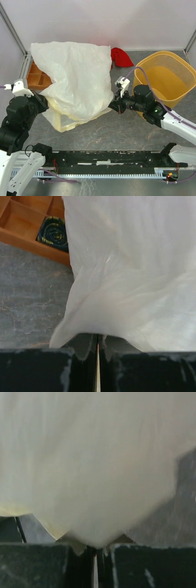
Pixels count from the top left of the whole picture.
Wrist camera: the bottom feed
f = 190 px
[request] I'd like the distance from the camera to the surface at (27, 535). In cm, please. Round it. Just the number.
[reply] 41
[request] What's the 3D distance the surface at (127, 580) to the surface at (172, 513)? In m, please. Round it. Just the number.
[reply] 0.35
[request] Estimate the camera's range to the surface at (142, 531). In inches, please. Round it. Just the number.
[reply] 14
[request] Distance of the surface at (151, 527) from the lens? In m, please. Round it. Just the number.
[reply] 0.35
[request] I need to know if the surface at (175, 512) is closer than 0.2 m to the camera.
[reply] No.
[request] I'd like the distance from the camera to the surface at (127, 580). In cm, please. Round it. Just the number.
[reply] 3
